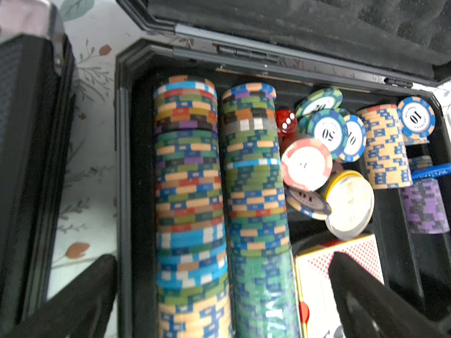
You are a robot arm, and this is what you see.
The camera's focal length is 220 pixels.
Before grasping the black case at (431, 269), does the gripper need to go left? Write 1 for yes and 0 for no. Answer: 0
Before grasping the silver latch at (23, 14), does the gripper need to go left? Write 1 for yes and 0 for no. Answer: 1
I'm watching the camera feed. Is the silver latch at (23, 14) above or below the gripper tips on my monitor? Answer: above
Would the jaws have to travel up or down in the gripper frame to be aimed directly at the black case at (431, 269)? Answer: down
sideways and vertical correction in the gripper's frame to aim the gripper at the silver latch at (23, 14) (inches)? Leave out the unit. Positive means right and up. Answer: (-3.0, 3.5)
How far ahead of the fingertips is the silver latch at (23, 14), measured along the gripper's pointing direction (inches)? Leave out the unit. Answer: 1.2
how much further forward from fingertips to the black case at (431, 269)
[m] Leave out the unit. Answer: 0.076
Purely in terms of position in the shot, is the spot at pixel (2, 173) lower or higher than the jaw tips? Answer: higher
